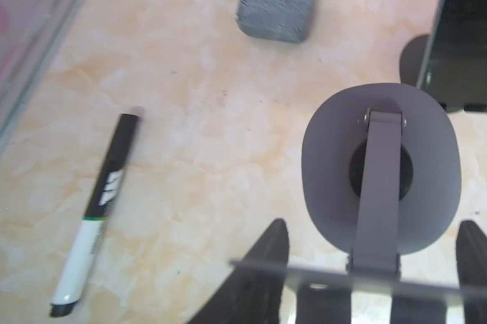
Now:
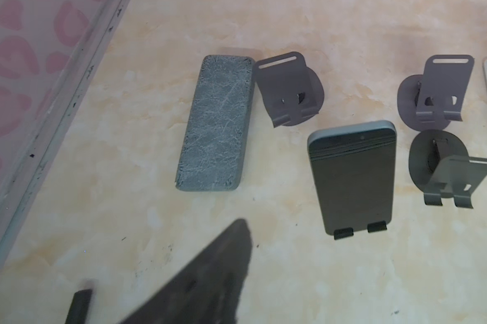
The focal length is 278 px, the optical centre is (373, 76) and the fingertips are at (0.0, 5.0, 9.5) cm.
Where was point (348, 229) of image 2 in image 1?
[441, 103]
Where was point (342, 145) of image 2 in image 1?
out of view
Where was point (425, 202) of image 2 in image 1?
out of view
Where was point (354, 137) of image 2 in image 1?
out of view
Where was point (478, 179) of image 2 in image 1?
out of view
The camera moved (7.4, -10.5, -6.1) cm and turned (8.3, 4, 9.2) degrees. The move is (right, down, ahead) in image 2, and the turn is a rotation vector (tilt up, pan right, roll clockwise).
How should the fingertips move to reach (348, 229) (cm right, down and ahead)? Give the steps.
In image 1: (441, 103)
Lens distortion: small, but non-square pixels can throw off triangulation
Depth: about 29.3 cm
Right of the camera: about -2.6 cm
Down from the camera: about 15.1 cm
From the fingertips = (right, down, depth) - fingertips = (-2.6, 15.1, 29.3) - (0.0, 5.0, 9.5) = (-2.6, 10.1, 19.8) cm
If I closed now, would that point be between the fingertips? no
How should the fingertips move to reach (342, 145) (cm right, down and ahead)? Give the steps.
In image 1: out of view, so can't triangulate
Depth: about 21.5 cm
Right of the camera: about -2.3 cm
Down from the camera: about 5.0 cm
From the fingertips = (right, down, depth) - fingertips = (-2.3, 5.0, 21.5) - (0.0, 5.0, 9.5) = (-2.3, 0.0, 12.0) cm
If I closed now, would that point be between the fingertips? no
